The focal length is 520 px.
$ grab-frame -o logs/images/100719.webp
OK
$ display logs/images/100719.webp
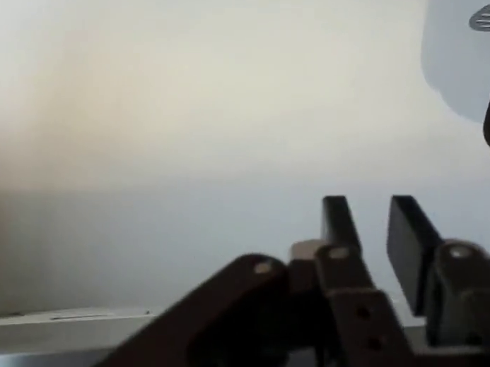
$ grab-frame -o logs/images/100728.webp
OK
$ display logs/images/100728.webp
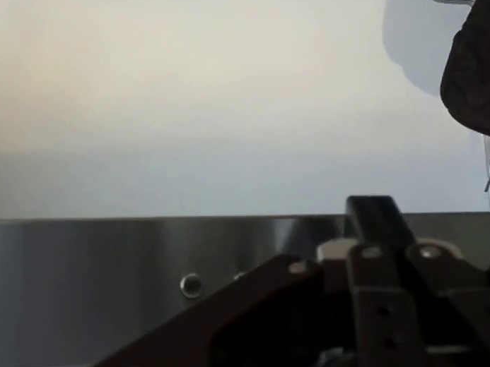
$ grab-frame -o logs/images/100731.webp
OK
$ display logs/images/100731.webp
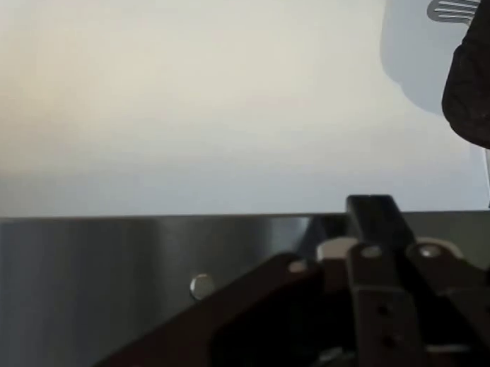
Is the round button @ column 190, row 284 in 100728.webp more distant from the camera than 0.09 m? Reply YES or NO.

YES

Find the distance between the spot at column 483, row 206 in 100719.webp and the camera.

0.729 m

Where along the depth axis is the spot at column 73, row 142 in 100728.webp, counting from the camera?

0.674 m

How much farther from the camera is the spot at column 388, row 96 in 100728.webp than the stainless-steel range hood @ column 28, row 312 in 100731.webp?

0.569 m

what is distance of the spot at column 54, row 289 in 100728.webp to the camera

0.179 m

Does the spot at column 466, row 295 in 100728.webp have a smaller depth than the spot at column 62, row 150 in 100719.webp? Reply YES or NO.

YES

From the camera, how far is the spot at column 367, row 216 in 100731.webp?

0.149 m

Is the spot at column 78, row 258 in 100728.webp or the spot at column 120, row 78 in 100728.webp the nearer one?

the spot at column 78, row 258 in 100728.webp

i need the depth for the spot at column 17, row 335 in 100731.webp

0.161 m

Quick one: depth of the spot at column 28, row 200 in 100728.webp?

0.660 m

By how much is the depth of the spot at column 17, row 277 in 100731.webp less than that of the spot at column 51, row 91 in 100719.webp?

0.541 m

